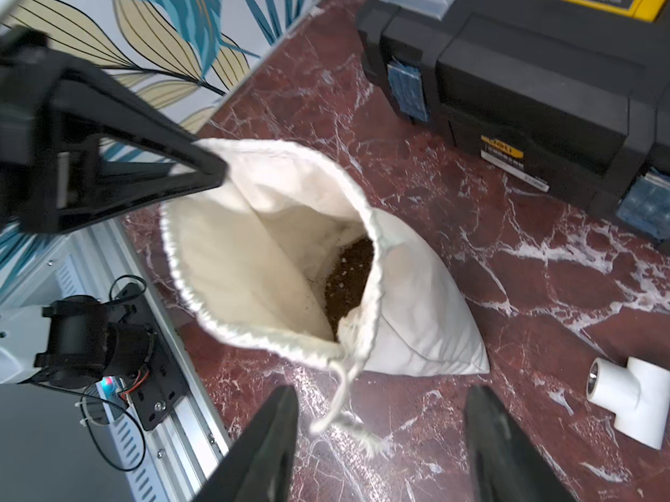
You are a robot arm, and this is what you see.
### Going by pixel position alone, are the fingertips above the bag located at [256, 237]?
No.

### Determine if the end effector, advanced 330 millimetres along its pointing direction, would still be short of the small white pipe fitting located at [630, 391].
No.

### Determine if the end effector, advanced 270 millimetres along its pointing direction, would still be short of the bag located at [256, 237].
No.

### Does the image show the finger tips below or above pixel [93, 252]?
Below.

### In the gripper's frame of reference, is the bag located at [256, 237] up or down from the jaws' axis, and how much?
Down: 39 millimetres.

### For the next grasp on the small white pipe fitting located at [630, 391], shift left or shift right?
Right.

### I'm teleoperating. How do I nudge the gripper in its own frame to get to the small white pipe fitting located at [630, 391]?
Right: 219 millimetres, then down: 198 millimetres, then forward: 153 millimetres.

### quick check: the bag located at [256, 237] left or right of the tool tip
Left.

